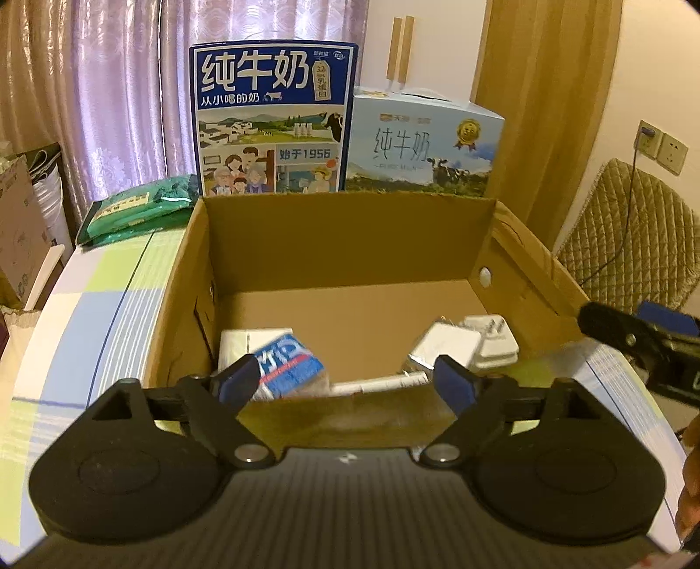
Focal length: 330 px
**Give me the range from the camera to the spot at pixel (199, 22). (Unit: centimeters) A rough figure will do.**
88 centimeters.

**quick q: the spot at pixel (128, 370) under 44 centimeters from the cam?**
Yes.

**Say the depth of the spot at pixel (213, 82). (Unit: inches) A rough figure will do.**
14 inches.

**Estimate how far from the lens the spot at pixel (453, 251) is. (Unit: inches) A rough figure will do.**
16 inches.

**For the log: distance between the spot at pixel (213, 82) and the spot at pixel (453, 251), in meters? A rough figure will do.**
0.39 meters.

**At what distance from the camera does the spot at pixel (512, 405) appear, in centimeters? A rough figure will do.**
8 centimeters.

